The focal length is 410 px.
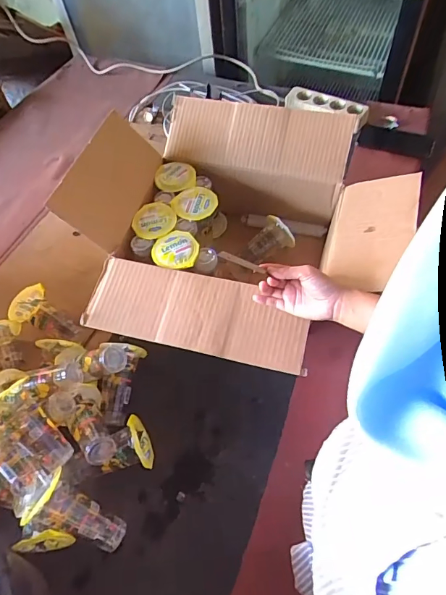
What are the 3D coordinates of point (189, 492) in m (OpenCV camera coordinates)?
(-0.048, 0.277, 0.584)

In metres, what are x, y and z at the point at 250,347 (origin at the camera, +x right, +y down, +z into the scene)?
(0.039, 0.071, 0.580)

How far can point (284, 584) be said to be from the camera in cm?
52.8

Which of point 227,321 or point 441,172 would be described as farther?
point 441,172

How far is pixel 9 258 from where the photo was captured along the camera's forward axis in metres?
0.829

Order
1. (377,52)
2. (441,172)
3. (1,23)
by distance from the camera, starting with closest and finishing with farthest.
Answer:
(441,172) < (1,23) < (377,52)

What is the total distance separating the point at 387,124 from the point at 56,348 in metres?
0.913

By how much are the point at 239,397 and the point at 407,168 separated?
0.673 metres

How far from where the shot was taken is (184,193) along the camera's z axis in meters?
0.723

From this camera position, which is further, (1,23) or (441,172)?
(1,23)

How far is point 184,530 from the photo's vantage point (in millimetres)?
561

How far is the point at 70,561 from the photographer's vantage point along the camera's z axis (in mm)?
552

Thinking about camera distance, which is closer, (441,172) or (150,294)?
(150,294)

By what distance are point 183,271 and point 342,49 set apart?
3.654 ft

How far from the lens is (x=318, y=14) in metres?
1.436

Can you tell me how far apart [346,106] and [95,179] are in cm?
66.5

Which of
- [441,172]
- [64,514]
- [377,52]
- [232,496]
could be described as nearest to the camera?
[64,514]

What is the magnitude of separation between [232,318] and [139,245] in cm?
20.3

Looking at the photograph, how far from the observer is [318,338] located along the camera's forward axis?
0.674m

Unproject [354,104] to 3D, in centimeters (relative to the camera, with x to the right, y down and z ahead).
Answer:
(32.0, -47.0, 99.9)

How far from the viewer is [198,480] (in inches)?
23.26

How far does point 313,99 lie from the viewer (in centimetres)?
103.8

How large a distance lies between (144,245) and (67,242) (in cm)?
26.4
